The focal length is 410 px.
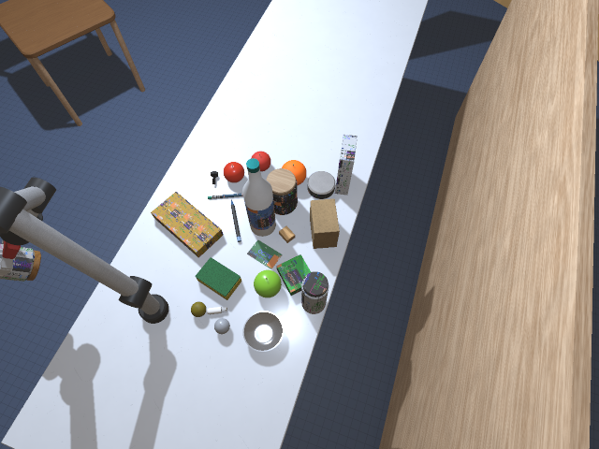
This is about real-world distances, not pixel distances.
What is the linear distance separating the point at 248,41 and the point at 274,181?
748mm

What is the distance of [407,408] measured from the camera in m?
1.225

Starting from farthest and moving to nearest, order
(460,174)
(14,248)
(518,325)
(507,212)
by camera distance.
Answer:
(460,174), (14,248), (507,212), (518,325)

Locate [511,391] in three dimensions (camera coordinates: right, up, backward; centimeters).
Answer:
(31.4, -24.7, -60.9)

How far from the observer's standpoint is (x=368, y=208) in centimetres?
193.0

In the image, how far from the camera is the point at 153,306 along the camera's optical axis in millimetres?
1022

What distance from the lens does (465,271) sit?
1058 millimetres

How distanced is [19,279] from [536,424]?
113.1 centimetres

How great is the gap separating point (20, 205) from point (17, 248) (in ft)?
1.114

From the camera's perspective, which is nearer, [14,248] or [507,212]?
[507,212]

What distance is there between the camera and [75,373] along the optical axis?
1014mm

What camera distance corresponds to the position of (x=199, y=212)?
118.5cm

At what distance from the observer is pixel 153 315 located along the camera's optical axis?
1.047 meters

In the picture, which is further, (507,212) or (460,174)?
(460,174)

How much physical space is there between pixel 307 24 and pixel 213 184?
32.16 inches

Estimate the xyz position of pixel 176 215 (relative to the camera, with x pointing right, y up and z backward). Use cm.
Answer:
(-35.3, 2.6, -118.1)

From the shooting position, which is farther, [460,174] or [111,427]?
[460,174]

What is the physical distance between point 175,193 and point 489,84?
120.1 centimetres

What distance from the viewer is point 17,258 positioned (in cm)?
101.2

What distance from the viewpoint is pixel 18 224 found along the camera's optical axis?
685 millimetres

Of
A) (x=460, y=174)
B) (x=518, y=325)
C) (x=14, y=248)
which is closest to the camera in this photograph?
(x=518, y=325)

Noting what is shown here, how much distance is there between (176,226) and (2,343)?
106.8 cm

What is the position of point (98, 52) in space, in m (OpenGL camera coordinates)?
(-1.185, 1.013, -2.426)
